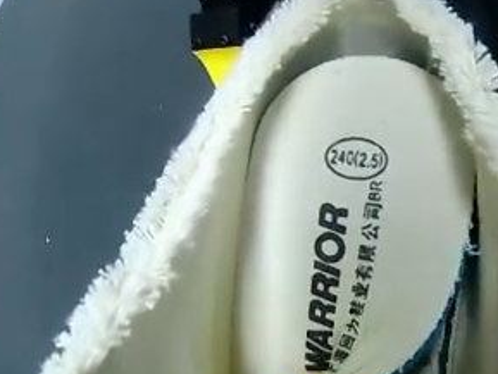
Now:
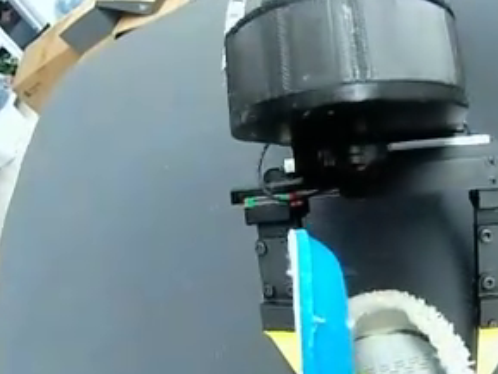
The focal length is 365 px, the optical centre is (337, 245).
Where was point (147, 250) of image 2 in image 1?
[101, 16]
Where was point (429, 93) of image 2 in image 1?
moved
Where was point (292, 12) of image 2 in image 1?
moved
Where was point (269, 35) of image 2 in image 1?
moved
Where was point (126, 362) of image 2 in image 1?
[57, 144]
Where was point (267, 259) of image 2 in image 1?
out of view
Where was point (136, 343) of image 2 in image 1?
[69, 118]
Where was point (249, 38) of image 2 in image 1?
moved
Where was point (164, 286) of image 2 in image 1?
[109, 47]
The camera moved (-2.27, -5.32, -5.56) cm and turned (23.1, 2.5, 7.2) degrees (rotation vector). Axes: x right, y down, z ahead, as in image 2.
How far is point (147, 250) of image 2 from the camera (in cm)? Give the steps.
Same point in image 1: (101, 16)
Lens distortion: too large to triangulate
Estimated depth ≈ 23.6 cm
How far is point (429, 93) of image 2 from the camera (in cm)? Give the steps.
Same point in image 1: it moved, so can't triangulate
Estimated depth ≈ 7.1 cm
